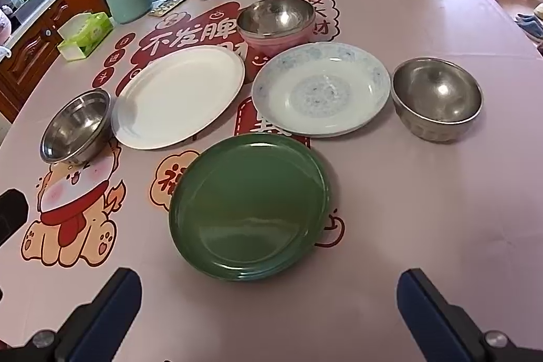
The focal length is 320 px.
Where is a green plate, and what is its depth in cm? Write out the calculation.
Location: (250, 206)
Edge pixels: (173, 240), (326, 174)
Apparent size = √((326 − 173)² + (240 − 174)²) = 167 px
Actual size ≈ 17.6 cm
Distance = focal length × actual size / apparent size = 320 × 17.6 / 167 = 33.7 cm
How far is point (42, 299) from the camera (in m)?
0.339
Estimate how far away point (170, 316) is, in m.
0.301
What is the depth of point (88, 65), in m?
0.650
